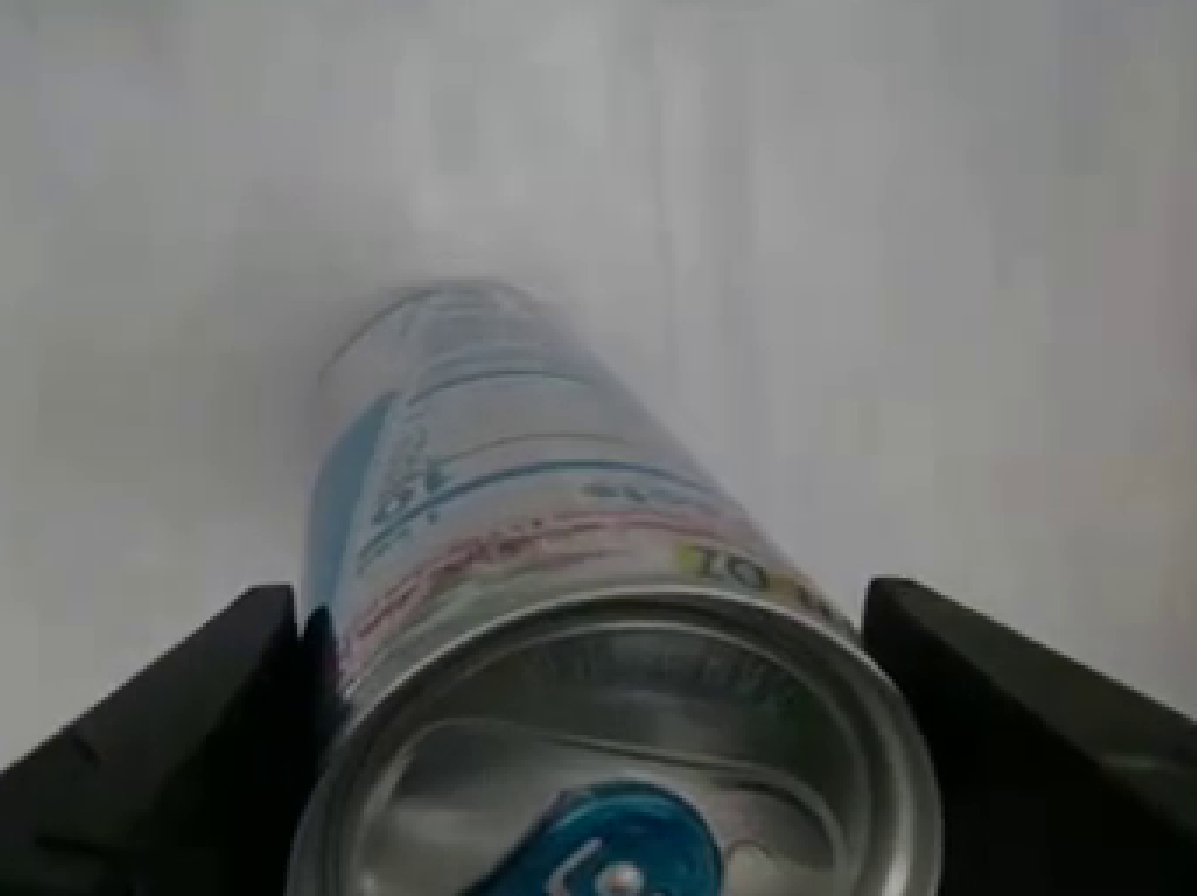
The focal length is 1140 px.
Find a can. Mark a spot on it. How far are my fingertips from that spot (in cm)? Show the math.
Where the fingertips would meet: pixel (594, 660), depth ≈ 10.9 cm
Can: pixel (614, 883), depth ≈ 8.4 cm
Forward = object depth - fingertip depth = 8.4 - 10.9 = -2.5 cm
Right of the fingertips ≈ -0.1 cm
Down from the fingertips ≈ 1.2 cm
Distance = √(forward² + right² + down²) = √((-2.5)² + (-0.1)² + 1.2²) = 2.8 cm
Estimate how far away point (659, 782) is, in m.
0.083
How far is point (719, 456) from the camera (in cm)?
22.6
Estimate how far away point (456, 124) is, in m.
0.212
